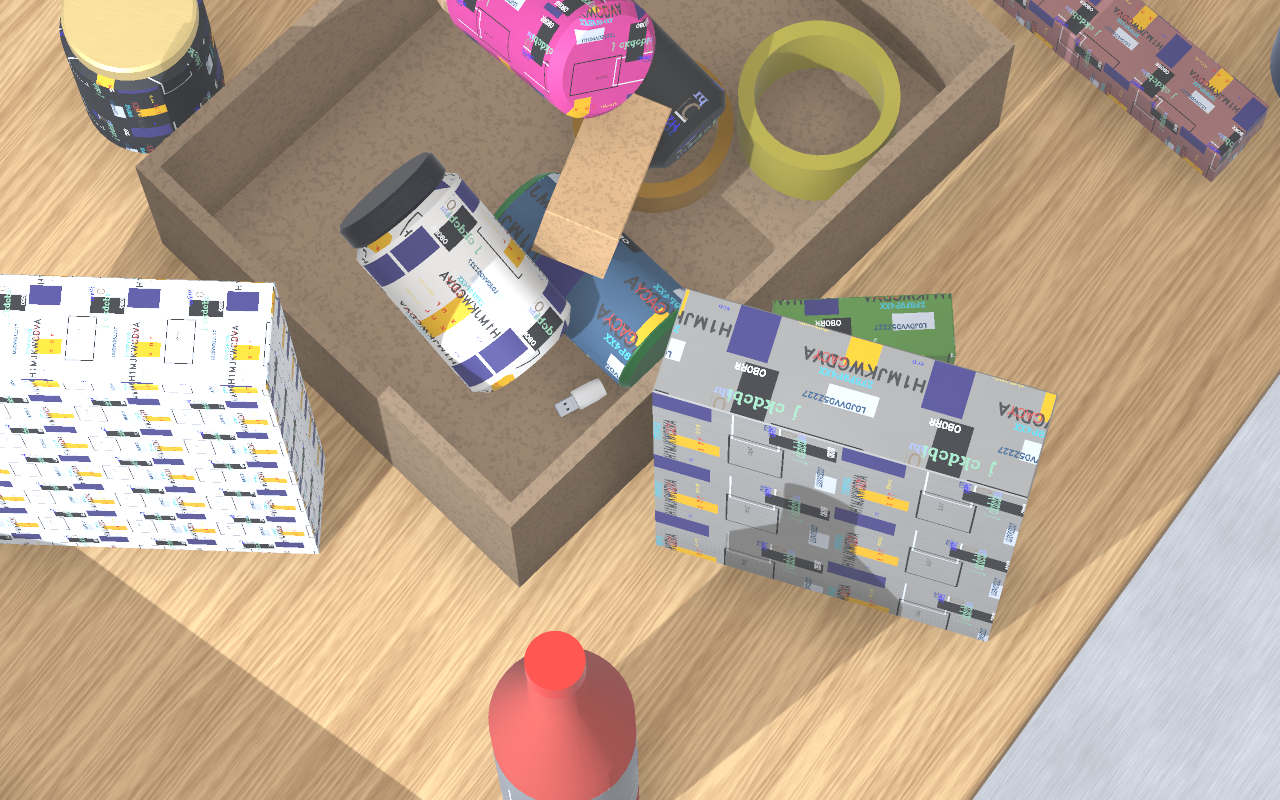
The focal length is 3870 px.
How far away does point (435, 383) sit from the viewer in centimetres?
224.6

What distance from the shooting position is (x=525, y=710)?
1949mm

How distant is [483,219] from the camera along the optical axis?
2153 millimetres

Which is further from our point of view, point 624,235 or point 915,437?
point 624,235

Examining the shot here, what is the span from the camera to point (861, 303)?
207.4cm

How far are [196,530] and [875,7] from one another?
504 millimetres

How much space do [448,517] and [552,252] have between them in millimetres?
168

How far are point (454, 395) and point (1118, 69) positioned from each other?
17.06 inches

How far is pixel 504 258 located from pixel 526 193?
0.241ft

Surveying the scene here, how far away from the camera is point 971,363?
7.381 ft

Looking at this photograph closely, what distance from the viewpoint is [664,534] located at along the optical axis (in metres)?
2.191

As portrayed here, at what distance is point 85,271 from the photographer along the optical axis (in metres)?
2.274

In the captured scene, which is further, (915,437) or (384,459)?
(384,459)

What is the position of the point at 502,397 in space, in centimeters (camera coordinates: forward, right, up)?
(224.3, -8.0, 0.1)

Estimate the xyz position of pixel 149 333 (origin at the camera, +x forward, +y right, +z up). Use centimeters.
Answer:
(194.8, -24.7, 3.4)

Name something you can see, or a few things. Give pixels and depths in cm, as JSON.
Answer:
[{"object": "plug", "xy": [581, 397], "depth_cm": 223.0}, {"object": "box", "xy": [600, 185], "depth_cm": 214.9}]

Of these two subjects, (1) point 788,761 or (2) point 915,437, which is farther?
(1) point 788,761

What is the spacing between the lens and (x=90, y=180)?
2.292 metres
